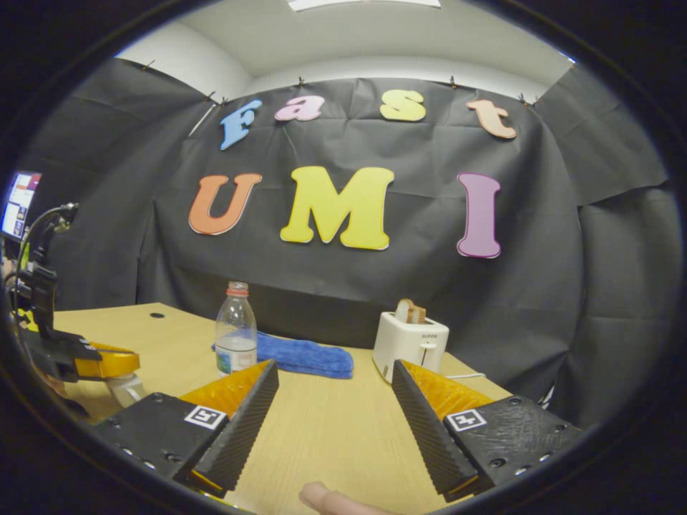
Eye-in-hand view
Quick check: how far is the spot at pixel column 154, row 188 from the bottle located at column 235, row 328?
Approx. 49.0 in.
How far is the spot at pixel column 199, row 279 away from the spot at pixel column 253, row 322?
Approx. 25.9 in.
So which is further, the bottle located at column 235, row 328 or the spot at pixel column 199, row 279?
The spot at pixel column 199, row 279.
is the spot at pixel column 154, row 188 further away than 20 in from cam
Yes.
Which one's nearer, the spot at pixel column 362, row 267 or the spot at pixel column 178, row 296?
The spot at pixel column 362, row 267.
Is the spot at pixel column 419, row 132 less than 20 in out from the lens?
No.
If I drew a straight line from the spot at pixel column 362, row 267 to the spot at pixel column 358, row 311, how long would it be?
Approx. 6.0 in.
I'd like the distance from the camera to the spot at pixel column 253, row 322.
Approx. 11.5 in.
